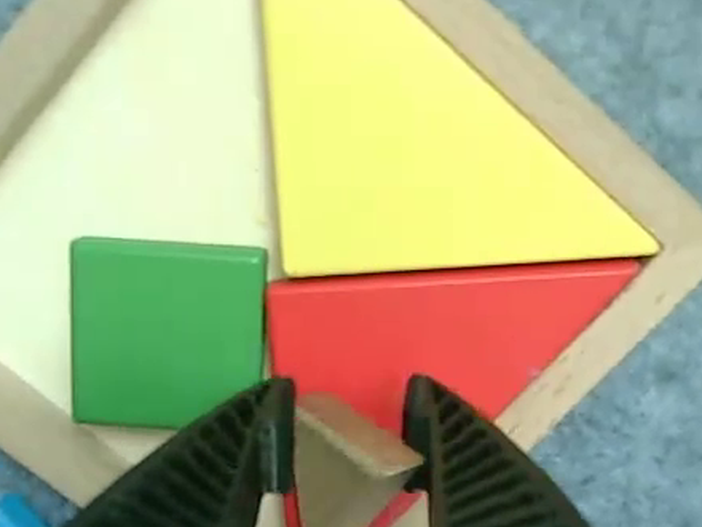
Prompt: distance camera the green square near (169,328)
Report lengths in mm.
Response: 132mm

Prompt: Please give distance of the red triangle near (485,320) from point (307,163). Report lengths in mm.
Response: 43mm

Prompt: How far is the tray near (10,88) from the green square near (169,328), in mm?
Response: 51mm

Prompt: How far is point (152,414) located from point (551,297), in mm?
Response: 77mm

